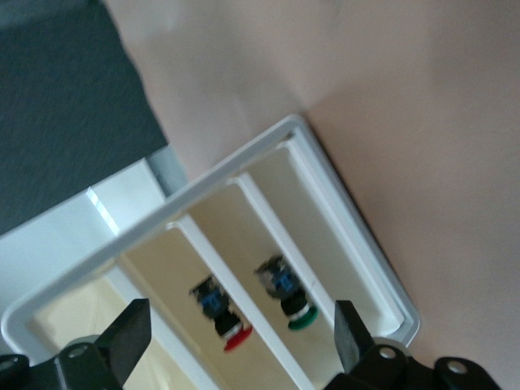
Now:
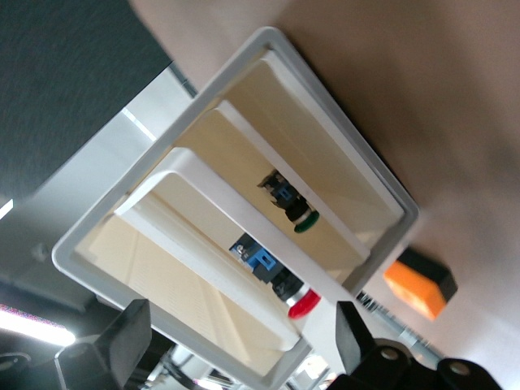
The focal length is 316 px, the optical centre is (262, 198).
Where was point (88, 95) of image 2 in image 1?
[57, 169]
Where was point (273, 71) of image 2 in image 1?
[292, 157]
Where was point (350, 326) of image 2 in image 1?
on the gripper
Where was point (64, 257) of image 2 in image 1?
[19, 324]
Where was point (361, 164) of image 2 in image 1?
[366, 261]
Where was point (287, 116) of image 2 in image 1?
[292, 204]
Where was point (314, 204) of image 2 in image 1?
[316, 297]
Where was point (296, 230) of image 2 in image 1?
[290, 326]
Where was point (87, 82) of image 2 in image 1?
[60, 157]
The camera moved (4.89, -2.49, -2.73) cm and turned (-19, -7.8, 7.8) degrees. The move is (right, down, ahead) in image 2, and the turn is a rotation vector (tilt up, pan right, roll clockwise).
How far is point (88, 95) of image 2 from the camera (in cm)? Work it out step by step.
Same point in image 1: (57, 169)
Lens distortion: small
Corrected for the turn = (57, 169) rotated by (19, 7.8, -7.8) degrees = (93, 89)
Disparity in y = 89 - 95 = -6 px, too small to triangulate
Depth by eye ≈ 238.4 cm
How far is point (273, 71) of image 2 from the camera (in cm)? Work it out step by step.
Same point in image 1: (292, 157)
Lens distortion: small
Corrected for the turn = (292, 157) rotated by (19, 7.8, -7.8) degrees = (328, 31)
Disparity in x = 328 - 273 = 55 px
Pixels from centre = 328 - 262 = 66 px
Depth = (focal length * move right - pixels from centre * move ahead) / disparity = (316 * 4.89 - 66 * (-2.73)) / 55 = (1545.24 - (-180.18)) / 55 = 1725.42 / 55 = 31.4 cm
